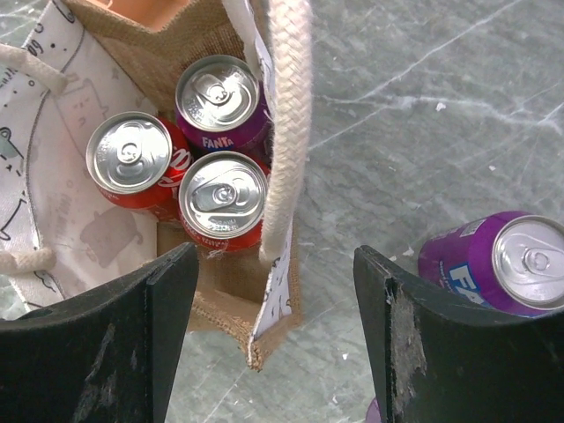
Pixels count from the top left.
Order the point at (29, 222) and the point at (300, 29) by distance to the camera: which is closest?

The point at (300, 29).

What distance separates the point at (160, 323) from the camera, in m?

0.103 metres.

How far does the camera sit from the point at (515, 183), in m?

0.322 metres.

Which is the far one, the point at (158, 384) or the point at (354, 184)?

The point at (354, 184).

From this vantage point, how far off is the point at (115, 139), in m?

0.216 metres.

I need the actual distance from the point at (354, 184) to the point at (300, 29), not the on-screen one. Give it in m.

0.250 metres.

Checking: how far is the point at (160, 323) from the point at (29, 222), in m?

0.150 metres.

